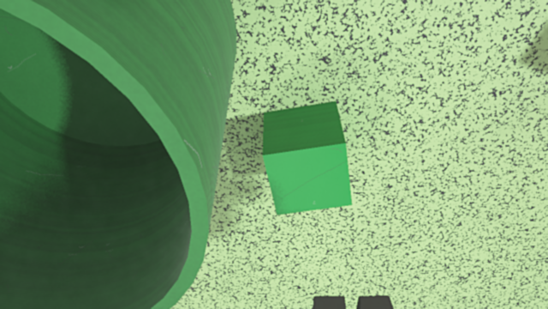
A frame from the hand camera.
camera-to-mug near [100, 154] distance (millimeters) = 155
camera-to-spot at pixel [512, 91] distance (millimeters) = 152
the spot at pixel [43, 231]-the spot at pixel [29, 143] closer to camera = spot at pixel [43, 231]
camera range to the block near [307, 158] (millimeters) = 137
Euclidean the spot at pixel [28, 226]–the block near [307, 158] (millimeters) = 81
distance between the spot at pixel [248, 1] and the mug near [100, 154] (millimeters) = 72
